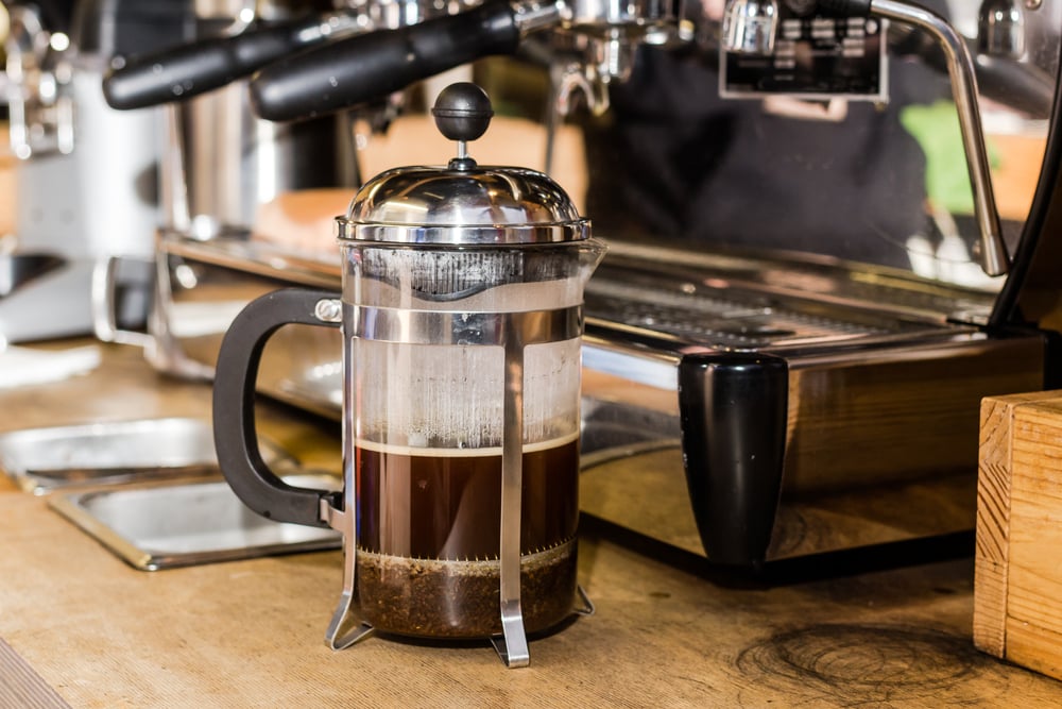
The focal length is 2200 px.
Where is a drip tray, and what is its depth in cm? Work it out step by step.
Pixel: (188, 522)
Edges: (48, 503), (341, 537)
Span in the image = sqrt((341 - 48)**2 + (537 - 503)**2) = 295 px
Actual span ~ 15.6 cm
Depth = focal length * actual span / span in the image = 2200 * 15.6 / 295 = 116.3 cm
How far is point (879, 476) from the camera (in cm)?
98.0
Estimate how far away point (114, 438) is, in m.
1.343
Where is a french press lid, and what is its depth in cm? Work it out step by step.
Pixel: (463, 192)
Edges: (359, 192), (569, 199)
Span in the image = sqrt((569 - 359)**2 + (199 - 192)**2) = 210 px
Actual span ~ 8.2 cm
Depth = focal length * actual span / span in the image = 2200 * 8.2 / 210 = 85.9 cm
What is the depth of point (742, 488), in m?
0.942
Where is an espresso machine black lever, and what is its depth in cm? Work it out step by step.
Pixel: (218, 61)
Edges: (105, 95), (356, 18)
Span in the image = sqrt((356 - 105)**2 + (95 - 18)**2) = 263 px
Actual span ~ 13.3 cm
Depth = focal length * actual span / span in the image = 2200 * 13.3 / 263 = 111.3 cm
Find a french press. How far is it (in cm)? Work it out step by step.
Pixel: (439, 398)
Edges: (430, 636), (456, 87)
Span in the image = sqrt((456 - 430)**2 + (636 - 87)**2) = 550 px
Actual span ~ 22.0 cm
Depth = focal length * actual span / span in the image = 2200 * 22.0 / 550 = 88.0 cm
